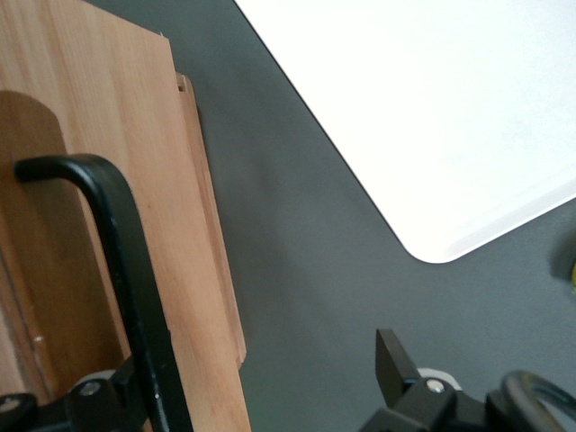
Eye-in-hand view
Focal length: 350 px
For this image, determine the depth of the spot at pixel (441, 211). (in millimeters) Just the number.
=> 333
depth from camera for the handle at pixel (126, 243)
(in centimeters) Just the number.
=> 10
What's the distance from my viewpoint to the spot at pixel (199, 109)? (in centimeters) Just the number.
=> 38
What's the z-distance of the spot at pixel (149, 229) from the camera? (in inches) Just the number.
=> 7
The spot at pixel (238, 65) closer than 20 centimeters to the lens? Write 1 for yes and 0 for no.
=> 0
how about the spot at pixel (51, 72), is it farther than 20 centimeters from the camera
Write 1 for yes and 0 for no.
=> 0
